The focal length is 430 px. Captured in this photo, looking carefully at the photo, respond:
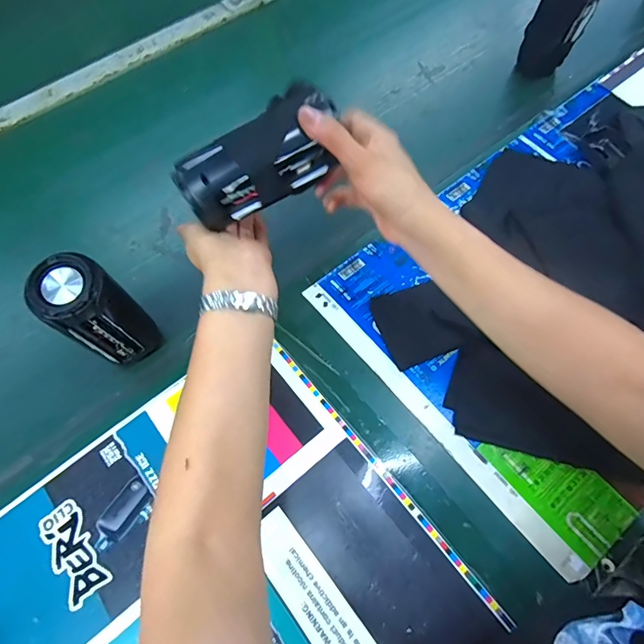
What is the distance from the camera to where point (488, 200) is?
504mm

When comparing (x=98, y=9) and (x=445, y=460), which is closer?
(x=445, y=460)

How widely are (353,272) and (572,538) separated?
330 mm

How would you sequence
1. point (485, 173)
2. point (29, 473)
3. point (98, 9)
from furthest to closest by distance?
point (98, 9) > point (485, 173) > point (29, 473)

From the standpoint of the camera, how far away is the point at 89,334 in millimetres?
391

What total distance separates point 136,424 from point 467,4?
0.81 meters

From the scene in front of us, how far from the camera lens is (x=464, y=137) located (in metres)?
0.59

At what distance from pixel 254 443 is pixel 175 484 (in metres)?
0.06

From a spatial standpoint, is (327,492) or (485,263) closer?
(485,263)

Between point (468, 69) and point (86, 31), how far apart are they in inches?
33.32

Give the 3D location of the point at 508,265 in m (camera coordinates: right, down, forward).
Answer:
(0.148, -0.045, 0.339)

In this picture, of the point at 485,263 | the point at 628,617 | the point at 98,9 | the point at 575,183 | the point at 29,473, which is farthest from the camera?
the point at 98,9

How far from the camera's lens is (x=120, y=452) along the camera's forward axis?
1.365 ft

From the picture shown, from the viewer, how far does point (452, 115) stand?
2.013ft

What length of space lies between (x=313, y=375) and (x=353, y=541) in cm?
15.8

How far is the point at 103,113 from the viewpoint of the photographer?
0.65 m

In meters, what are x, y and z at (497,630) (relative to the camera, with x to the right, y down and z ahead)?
(0.141, 0.248, 0.344)

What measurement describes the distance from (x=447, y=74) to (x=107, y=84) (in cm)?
52.1

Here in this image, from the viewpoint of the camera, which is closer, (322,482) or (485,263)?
(485,263)

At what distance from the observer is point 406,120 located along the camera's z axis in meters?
0.61

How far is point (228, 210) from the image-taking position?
359 mm

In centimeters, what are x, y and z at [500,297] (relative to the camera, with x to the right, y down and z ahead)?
(14.4, -1.9, 34.5)

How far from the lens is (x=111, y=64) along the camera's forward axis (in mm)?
667
